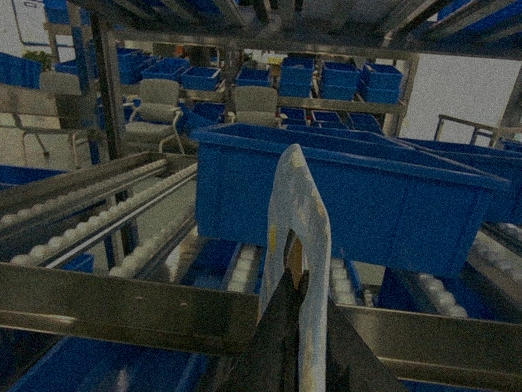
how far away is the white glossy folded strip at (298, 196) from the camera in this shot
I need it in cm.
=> 10.6
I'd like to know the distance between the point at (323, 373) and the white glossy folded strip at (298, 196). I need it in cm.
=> 5.4
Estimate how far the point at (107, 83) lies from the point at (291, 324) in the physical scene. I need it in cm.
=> 118.6
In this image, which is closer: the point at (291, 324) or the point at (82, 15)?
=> point at (291, 324)
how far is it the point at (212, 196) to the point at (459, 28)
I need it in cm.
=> 87.1
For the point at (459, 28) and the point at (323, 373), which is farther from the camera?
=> point at (459, 28)
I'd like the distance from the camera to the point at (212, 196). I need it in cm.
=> 52.1
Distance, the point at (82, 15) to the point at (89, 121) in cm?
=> 33.3
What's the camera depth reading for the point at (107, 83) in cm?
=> 105.1
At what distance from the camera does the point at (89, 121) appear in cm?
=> 113.6
